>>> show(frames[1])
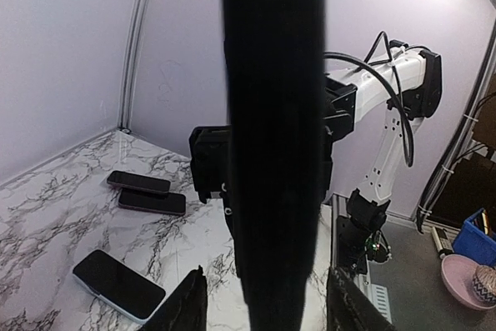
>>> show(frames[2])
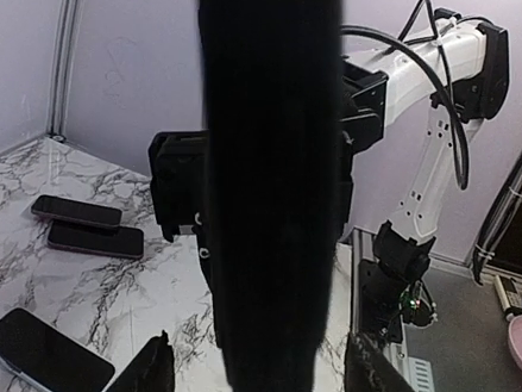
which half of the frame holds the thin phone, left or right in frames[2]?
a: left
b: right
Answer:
a
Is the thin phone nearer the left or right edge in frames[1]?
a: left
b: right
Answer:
a
